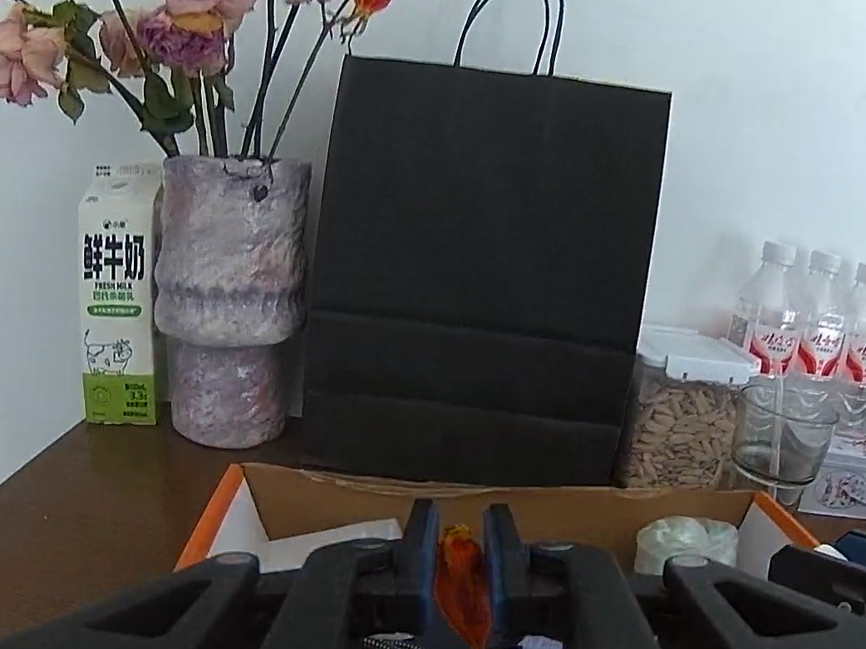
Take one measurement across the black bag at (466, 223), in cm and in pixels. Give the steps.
Physical size ~ 25.0 cm
Edge pixels: (322, 204), (650, 248)
Apparent size = sqrt((650 - 322)**2 + (248 - 204)**2) = 331 px
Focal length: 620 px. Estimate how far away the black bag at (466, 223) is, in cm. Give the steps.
Distance from the camera = focal length * physical size / apparent size = 620 * 25.0 / 331 = 46.8 cm
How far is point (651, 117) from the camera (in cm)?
42.0
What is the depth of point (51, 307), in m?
0.581
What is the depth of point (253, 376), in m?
0.499
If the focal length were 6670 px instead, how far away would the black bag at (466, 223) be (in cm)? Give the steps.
Distance from the camera = focal length * physical size / apparent size = 6670 * 25.0 / 331 = 503.8 cm
